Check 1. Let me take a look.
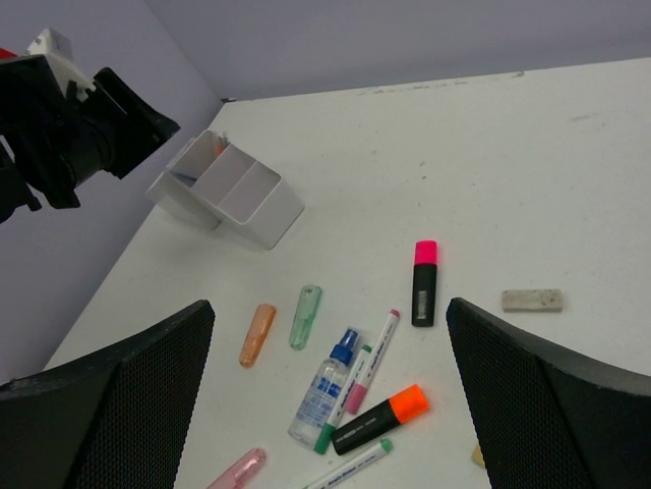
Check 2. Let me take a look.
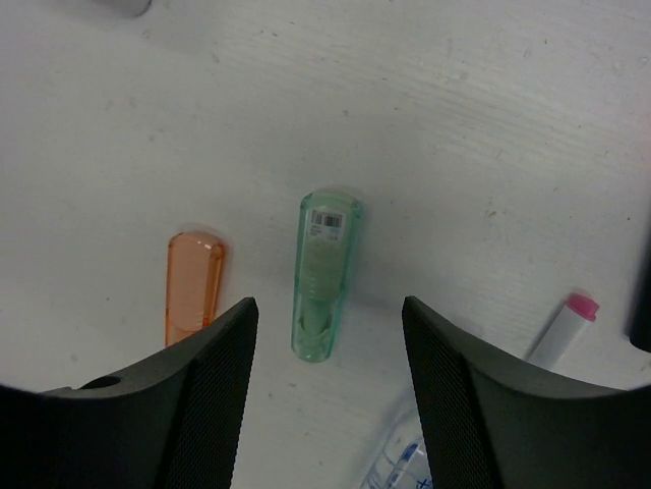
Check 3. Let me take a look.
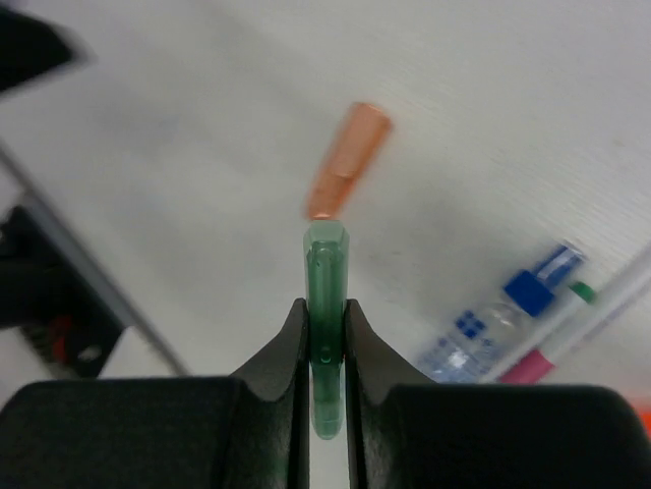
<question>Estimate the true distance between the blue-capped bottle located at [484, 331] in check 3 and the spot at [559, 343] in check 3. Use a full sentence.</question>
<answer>A straight line from the blue-capped bottle located at [484, 331] in check 3 to the spot at [559, 343] in check 3 would be 1.6 in long.</answer>
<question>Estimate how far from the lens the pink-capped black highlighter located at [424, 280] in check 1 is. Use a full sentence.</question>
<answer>The camera's distance to the pink-capped black highlighter located at [424, 280] in check 1 comes out to 17.8 in.</answer>
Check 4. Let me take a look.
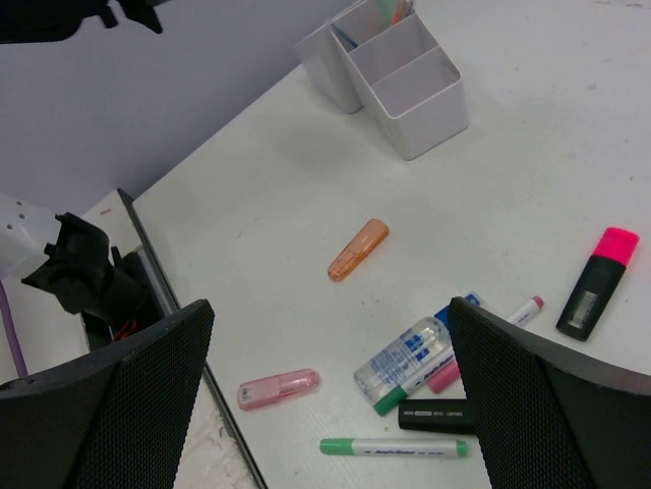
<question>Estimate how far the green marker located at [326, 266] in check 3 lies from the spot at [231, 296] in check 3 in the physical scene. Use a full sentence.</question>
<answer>Taking depth into account, the spot at [231, 296] in check 3 and the green marker located at [326, 266] in check 3 are 8.9 in apart.</answer>
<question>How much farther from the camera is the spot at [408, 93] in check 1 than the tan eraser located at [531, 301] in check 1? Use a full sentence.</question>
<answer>The range offset of the spot at [408, 93] in check 1 beyond the tan eraser located at [531, 301] in check 1 is 10.9 in.</answer>
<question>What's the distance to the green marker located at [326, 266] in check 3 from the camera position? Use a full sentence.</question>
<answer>The green marker located at [326, 266] in check 3 has a depth from the camera of 4.6 in.</answer>
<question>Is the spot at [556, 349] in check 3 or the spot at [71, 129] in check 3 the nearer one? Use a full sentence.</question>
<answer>Of the spot at [71, 129] in check 3 and the spot at [556, 349] in check 3, the one nearer the lens is the spot at [556, 349] in check 3.</answer>
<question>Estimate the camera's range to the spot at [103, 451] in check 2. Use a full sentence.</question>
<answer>The spot at [103, 451] in check 2 has a depth from the camera of 2.2 in.</answer>
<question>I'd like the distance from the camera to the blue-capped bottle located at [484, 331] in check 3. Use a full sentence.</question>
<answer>The camera sees the blue-capped bottle located at [484, 331] in check 3 at a depth of 9.5 in.</answer>
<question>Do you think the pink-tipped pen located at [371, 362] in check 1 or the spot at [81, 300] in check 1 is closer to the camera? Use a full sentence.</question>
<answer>Weighing the pink-tipped pen located at [371, 362] in check 1 against the spot at [81, 300] in check 1 for camera distance, the nearer is the pink-tipped pen located at [371, 362] in check 1.</answer>
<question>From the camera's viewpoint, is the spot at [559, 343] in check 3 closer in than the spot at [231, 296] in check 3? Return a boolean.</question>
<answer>true</answer>
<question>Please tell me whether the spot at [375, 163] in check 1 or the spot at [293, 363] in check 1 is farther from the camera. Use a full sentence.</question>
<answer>When the spot at [375, 163] in check 1 and the spot at [293, 363] in check 1 are compared by camera distance, the farther is the spot at [375, 163] in check 1.</answer>
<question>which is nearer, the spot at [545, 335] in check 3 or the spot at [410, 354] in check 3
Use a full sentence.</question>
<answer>Of the two, the spot at [545, 335] in check 3 and the spot at [410, 354] in check 3, the one nearest the camera is the spot at [545, 335] in check 3.</answer>
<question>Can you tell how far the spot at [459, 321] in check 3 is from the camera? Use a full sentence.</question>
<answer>The range from the camera to the spot at [459, 321] in check 3 is 9.8 in.</answer>
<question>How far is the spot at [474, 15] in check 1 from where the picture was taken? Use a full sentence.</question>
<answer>Judging by eye, the spot at [474, 15] in check 1 is 22.7 in from the camera.</answer>
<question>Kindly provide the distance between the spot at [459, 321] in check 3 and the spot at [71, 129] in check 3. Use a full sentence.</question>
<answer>As the crow flies, the spot at [459, 321] in check 3 to the spot at [71, 129] in check 3 is 17.2 in.</answer>
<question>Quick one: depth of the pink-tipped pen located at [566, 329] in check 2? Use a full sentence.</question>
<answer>The image puts the pink-tipped pen located at [566, 329] in check 2 at a depth of 7.0 in.</answer>
